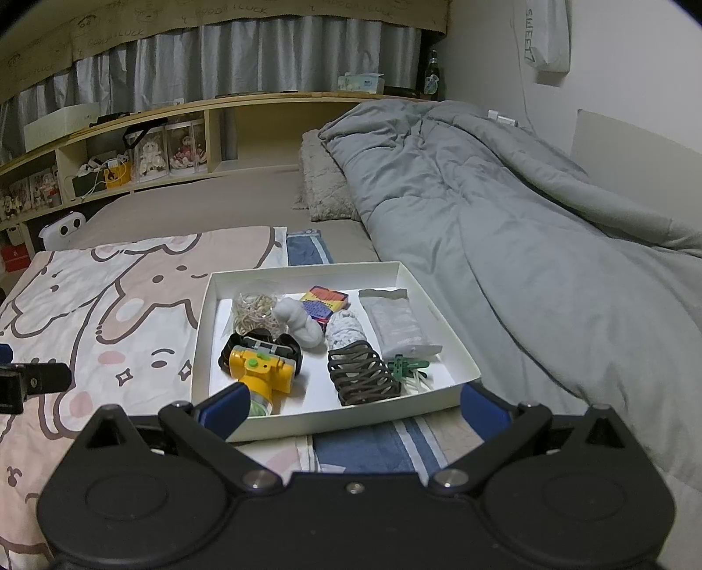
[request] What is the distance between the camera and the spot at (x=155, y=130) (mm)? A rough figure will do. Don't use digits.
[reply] Nine hundred fifty-nine millimetres
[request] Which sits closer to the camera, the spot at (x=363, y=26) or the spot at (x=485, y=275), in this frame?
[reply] The spot at (x=485, y=275)
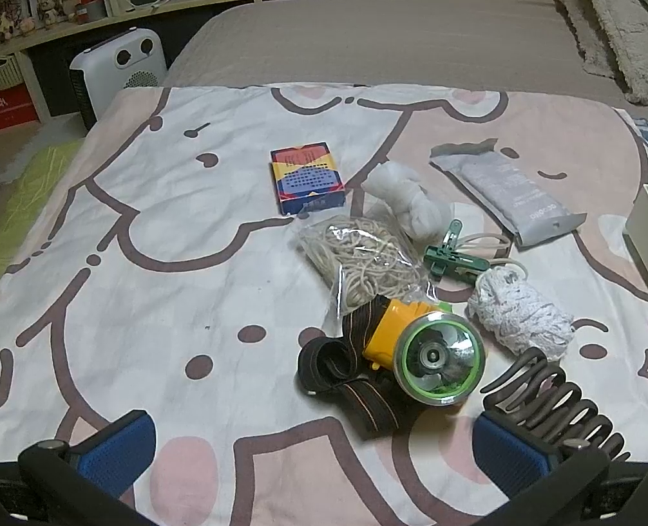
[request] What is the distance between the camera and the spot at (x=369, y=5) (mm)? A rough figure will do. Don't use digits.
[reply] Eight hundred eighty-three millimetres
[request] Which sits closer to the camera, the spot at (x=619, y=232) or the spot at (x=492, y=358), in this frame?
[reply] The spot at (x=492, y=358)
